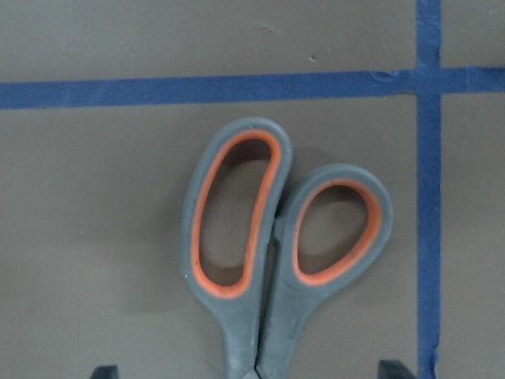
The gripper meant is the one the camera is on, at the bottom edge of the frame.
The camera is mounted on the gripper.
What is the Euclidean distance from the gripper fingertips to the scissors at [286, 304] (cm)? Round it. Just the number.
3
